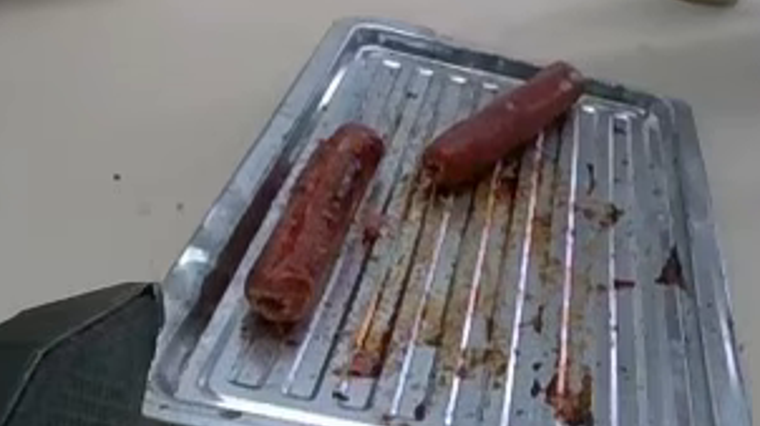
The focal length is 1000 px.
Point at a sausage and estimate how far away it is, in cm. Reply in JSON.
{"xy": [288, 278], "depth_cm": 24.7}
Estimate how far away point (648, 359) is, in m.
0.254
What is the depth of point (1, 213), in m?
0.266
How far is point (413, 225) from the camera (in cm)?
29.8
